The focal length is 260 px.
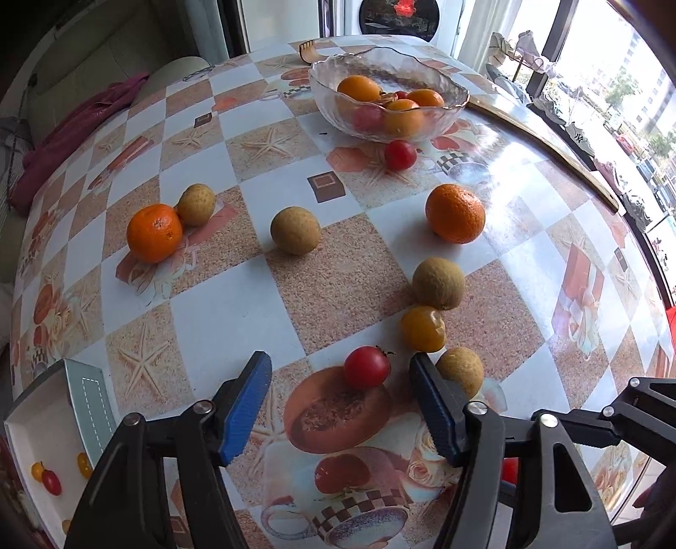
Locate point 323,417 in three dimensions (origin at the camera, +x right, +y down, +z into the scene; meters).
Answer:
(-0.008, 0.062, 0.113)

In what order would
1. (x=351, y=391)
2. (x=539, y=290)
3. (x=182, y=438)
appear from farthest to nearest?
(x=539, y=290), (x=351, y=391), (x=182, y=438)

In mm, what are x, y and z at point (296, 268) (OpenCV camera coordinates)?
(-24, -11, 141)

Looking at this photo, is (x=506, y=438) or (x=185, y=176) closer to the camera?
(x=506, y=438)

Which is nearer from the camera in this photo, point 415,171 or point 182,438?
point 182,438

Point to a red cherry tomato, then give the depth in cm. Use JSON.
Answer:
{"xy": [366, 366], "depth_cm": 10.9}

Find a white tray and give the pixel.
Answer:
(25,439)

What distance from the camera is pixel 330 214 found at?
0.508 ft

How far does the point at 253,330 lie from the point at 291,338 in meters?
0.021

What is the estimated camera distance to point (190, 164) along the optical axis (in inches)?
6.91

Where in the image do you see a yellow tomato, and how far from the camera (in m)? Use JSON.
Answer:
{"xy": [423, 328], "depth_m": 0.112}

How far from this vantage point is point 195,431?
61 millimetres

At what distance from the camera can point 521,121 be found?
21.5cm

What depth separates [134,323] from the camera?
12.7 centimetres

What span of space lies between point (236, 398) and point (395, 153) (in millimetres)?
167

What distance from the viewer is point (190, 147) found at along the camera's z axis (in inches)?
7.27

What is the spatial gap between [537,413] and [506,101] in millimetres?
368

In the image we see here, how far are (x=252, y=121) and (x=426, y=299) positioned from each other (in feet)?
0.702

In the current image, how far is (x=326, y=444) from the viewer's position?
108 millimetres

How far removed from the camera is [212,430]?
0.217 feet
